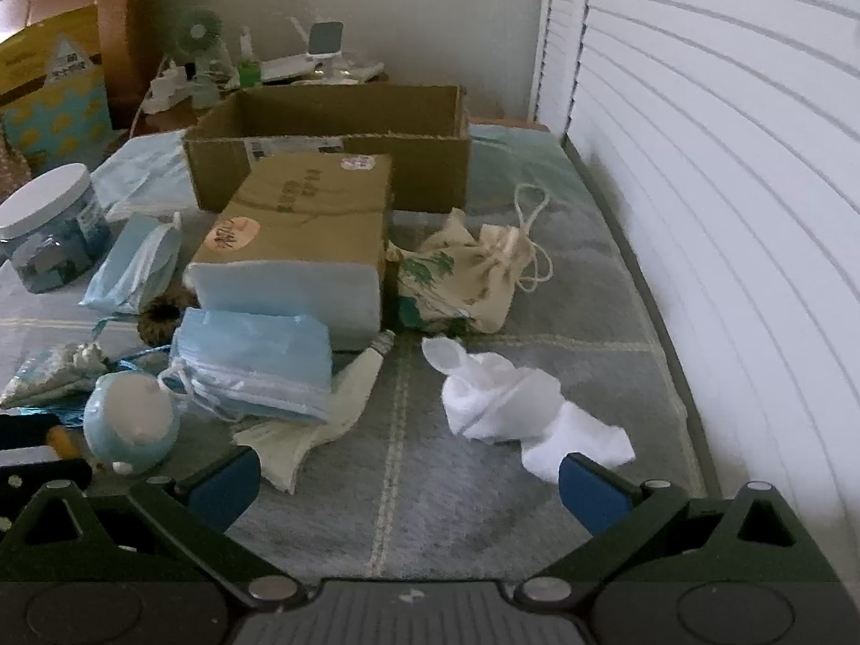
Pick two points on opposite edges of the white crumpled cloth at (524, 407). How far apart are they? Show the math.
Actual span ≈ 3.3 cm
Edge pixels: (507, 441), (544, 370)
Span in the image = √((544 - 507)² + (441 - 370)²) = 80 px
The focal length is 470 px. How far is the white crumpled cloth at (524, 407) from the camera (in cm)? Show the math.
Distance from the camera = focal length · actual span / span in the image = 470 · 3.3 / 80 = 19.4 cm
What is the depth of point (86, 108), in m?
0.69
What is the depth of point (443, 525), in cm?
18.1
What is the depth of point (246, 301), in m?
0.22
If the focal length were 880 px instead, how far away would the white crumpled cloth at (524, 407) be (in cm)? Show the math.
Distance from the camera = focal length · actual span / span in the image = 880 · 3.3 / 80 = 36.3 cm
